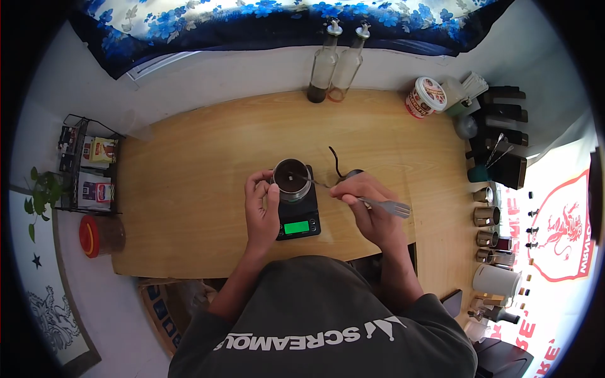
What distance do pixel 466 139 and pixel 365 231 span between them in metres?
0.770

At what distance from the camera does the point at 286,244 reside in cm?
50.1

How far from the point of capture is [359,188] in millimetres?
224

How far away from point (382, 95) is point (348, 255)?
560 millimetres

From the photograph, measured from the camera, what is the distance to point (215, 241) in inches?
19.78

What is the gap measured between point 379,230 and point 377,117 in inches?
19.20

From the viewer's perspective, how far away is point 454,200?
58.2 centimetres

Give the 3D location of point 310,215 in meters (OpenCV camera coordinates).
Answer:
(0.008, 0.051, 0.525)

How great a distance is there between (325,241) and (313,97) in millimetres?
431

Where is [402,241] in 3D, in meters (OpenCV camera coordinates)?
(0.148, 0.071, 0.270)

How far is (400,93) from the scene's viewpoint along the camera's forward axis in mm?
598

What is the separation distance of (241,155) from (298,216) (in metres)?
0.242

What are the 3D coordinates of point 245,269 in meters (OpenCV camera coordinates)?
(-0.117, 0.139, 0.339)

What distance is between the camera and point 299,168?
353 millimetres

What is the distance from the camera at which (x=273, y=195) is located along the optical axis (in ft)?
1.082

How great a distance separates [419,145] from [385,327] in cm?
61.3

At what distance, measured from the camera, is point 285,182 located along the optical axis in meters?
0.366

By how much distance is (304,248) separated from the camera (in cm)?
50.7
